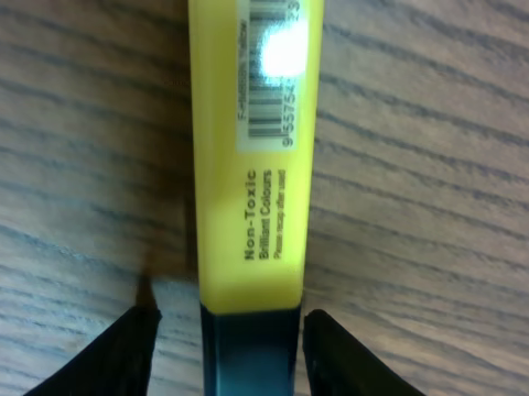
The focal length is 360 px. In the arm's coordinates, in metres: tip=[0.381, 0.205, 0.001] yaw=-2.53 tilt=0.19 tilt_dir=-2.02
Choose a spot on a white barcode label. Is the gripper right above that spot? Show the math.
White barcode label: at (272, 26)
Where the gripper would land: (230, 327)
Gap right in the image ~ 0.006 m
Gap up in the image ~ 0.071 m
Image right, in the arm's axes = (cos(yaw), sin(yaw)) = (cos(-2.53), sin(-2.53)) = (-0.819, -0.574)
Image up, in the arm's axes = (-sin(yaw), cos(yaw)) = (0.574, -0.819)
Move = gap right * image right + gap up * image up = 0.006 * (-0.819, -0.574) + 0.071 * (0.574, -0.819) = (0.036, -0.062) m
New position = tip + move = (0.381, 0.205) + (0.036, -0.062) = (0.417, 0.143) m
Length of the move = sqrt(0.036**2 + (-0.062)**2) = 0.072 m
Lined up (within 0.02 m)? 0.072 >= 0.02, so no
